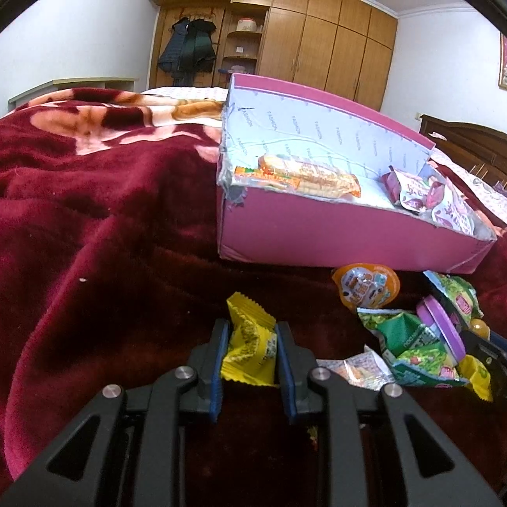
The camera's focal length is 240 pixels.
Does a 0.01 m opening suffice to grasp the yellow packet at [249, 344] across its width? No.
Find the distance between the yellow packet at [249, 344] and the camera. 0.102 m.
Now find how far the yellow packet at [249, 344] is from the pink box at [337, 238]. 0.070 m.
